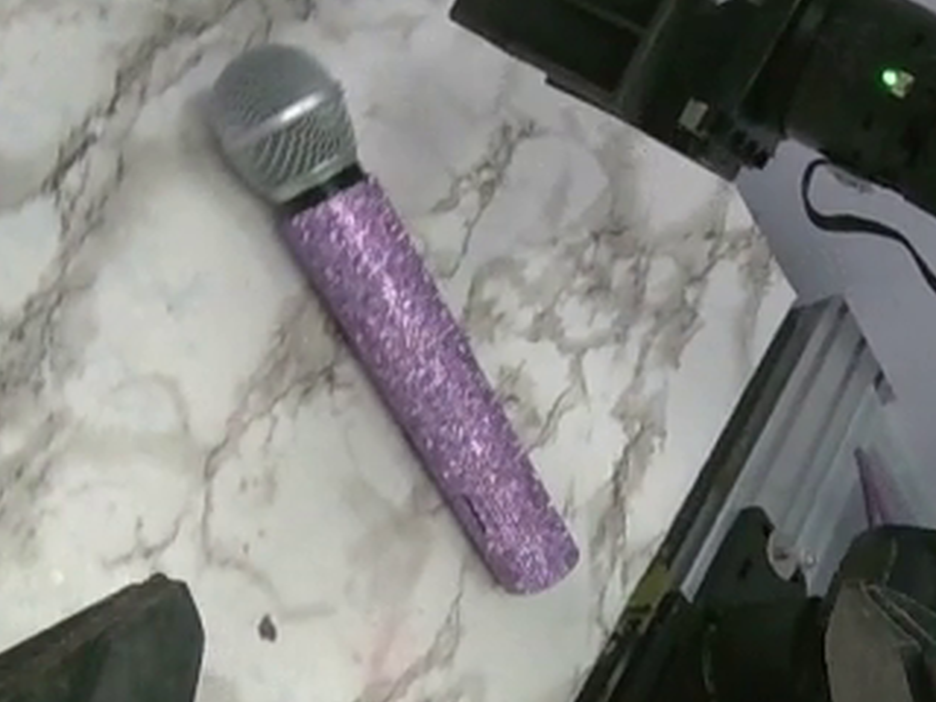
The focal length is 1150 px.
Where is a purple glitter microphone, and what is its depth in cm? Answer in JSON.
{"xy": [276, 103], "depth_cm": 40.8}
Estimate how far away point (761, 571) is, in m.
0.653
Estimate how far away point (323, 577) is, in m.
0.436
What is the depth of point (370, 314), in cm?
44.4
